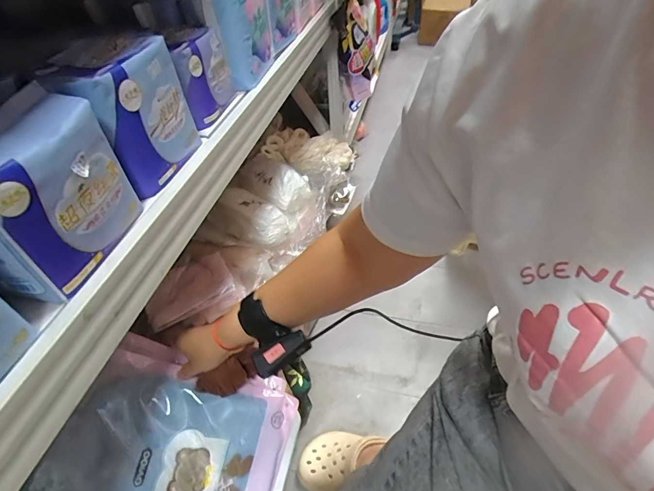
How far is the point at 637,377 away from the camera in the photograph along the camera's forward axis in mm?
162

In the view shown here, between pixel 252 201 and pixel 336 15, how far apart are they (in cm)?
50.1

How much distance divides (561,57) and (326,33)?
78.5 cm

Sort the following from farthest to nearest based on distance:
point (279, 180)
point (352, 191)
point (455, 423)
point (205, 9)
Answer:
point (352, 191) > point (279, 180) > point (205, 9) > point (455, 423)

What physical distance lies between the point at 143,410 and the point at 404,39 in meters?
2.310

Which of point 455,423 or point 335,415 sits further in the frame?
point 335,415

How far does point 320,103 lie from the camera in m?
1.172

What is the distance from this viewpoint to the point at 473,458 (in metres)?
0.350

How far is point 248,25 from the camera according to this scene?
0.518 metres

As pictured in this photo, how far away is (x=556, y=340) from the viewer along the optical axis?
0.612 feet

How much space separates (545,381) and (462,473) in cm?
20.1

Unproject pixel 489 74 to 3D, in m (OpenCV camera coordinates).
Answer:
(0.090, -0.095, 0.204)

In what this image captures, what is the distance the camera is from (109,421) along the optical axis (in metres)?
0.490

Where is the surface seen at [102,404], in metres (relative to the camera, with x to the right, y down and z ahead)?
(-0.301, 0.213, 0.493)

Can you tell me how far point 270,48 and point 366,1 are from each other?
1.139m

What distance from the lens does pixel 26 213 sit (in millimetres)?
255

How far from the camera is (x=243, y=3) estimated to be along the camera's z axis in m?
0.498

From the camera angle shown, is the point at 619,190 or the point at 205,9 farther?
the point at 205,9

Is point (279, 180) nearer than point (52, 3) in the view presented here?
No

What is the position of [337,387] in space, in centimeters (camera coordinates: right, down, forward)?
(2.5, 33.4, 86.5)

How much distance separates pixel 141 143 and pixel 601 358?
39.7 centimetres

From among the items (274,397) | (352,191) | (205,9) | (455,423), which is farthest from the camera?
(352,191)

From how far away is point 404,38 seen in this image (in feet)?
7.116
